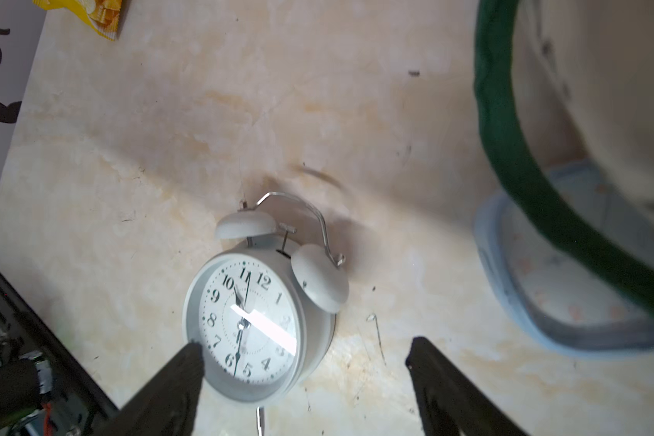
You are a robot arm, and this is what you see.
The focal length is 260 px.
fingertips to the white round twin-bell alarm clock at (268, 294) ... 100 millimeters
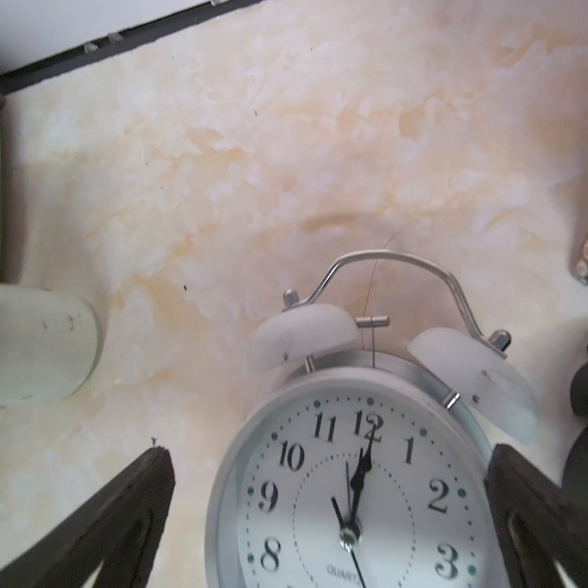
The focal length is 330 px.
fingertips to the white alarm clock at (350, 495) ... 26 millimeters
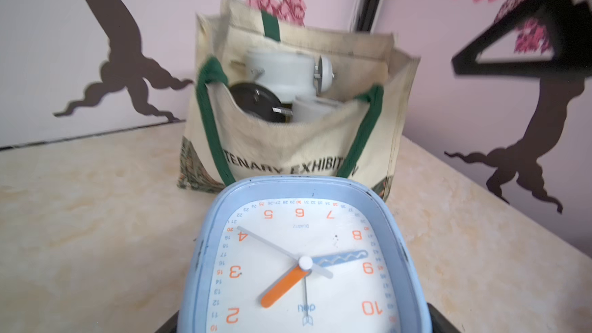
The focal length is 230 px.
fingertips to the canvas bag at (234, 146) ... 170 millimeters
